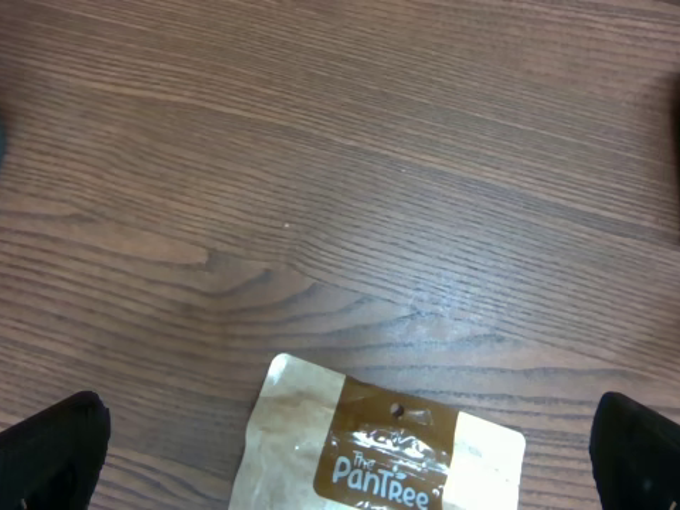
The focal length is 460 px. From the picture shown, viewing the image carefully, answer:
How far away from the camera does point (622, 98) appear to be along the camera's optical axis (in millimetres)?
305

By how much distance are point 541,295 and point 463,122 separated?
121 millimetres

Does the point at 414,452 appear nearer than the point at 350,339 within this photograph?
Yes

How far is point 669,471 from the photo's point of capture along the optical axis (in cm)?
6.7

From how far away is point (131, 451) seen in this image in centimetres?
26.2

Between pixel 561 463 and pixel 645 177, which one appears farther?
pixel 645 177

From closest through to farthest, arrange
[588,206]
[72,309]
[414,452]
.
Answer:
1. [414,452]
2. [72,309]
3. [588,206]

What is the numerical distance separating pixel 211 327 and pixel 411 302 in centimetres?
12.1

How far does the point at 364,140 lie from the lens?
29.4 cm

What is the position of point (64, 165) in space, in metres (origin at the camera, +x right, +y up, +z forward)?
(-0.171, 0.056, 0.285)

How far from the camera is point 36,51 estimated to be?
0.295 meters

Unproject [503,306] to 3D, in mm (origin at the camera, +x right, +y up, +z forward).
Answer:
(101, -32, 282)

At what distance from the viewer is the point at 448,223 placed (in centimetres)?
28.8

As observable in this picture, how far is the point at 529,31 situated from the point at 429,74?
7.6cm

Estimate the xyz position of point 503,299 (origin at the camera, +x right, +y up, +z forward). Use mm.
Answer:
(101, -28, 283)

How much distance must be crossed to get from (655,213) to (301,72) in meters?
0.247

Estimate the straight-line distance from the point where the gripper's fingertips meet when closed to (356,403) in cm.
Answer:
17.4

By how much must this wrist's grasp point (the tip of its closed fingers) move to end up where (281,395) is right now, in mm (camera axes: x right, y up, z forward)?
(-33, -47, 169)

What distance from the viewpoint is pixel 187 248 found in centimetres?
28.0

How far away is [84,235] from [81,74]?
106 mm

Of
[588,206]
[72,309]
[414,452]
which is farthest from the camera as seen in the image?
[588,206]

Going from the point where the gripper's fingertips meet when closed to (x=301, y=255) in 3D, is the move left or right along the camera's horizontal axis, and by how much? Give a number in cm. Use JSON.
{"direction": "left", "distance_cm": 2.3}

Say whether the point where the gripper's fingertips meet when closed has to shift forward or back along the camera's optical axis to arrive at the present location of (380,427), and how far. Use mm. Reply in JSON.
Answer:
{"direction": "forward", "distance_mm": 160}

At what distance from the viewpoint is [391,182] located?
0.291m

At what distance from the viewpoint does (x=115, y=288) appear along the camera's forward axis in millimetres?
275

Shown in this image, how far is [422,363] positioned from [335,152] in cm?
14.1
